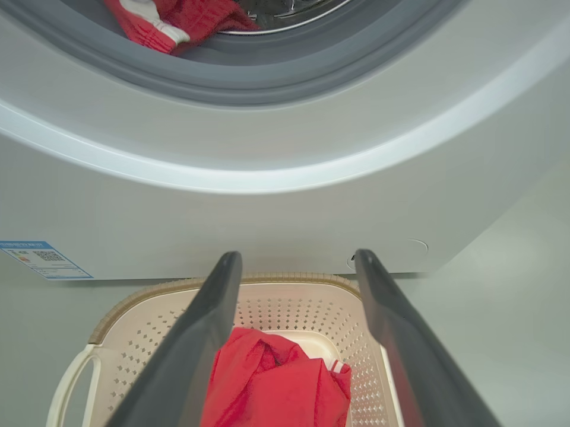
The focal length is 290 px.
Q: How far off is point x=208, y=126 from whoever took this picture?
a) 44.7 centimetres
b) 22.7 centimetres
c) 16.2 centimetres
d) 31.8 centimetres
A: b
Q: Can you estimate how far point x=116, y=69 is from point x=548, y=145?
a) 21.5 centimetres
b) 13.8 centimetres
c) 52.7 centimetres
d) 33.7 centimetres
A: d
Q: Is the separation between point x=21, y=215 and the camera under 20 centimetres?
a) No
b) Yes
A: a
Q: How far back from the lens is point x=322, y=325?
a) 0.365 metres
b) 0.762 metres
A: a
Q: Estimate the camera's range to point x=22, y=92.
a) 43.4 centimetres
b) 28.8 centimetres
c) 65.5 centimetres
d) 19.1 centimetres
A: d
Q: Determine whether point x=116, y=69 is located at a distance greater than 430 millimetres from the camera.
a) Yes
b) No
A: b
